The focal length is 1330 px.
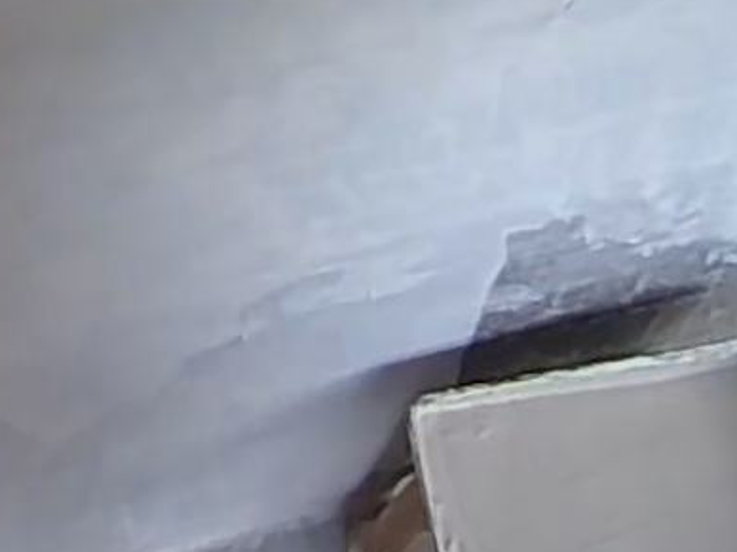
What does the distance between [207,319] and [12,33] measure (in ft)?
1.330

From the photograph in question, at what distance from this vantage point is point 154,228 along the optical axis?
33.91 inches

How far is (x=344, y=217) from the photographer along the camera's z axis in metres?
0.917

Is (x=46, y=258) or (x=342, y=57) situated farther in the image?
(x=46, y=258)

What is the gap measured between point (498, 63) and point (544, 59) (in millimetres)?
30

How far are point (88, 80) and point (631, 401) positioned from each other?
662 millimetres

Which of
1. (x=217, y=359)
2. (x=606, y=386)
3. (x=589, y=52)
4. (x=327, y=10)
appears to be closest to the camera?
(x=327, y=10)

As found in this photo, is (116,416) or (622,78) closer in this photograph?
(622,78)

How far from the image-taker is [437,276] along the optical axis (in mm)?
1066

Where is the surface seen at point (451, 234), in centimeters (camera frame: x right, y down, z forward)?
(6.2, -3.2, 100.7)

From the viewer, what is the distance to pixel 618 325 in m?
1.275

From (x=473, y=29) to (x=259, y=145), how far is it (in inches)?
5.81

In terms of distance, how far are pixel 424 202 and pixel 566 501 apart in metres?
0.358

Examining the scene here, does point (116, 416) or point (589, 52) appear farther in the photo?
point (116, 416)

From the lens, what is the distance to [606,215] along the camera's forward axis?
1.046m

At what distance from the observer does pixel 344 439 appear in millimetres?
1545

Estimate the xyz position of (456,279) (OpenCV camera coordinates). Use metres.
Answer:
(0.071, 0.003, 1.083)

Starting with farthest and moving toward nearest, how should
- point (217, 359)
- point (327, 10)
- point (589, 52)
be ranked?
point (217, 359) > point (589, 52) > point (327, 10)

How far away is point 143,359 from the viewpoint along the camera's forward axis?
1.041 m

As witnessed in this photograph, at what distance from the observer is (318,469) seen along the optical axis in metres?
1.571

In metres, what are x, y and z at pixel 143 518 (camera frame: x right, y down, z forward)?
(-0.246, 0.264, 1.454)

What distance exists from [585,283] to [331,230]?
0.323 meters

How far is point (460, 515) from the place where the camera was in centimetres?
114.3
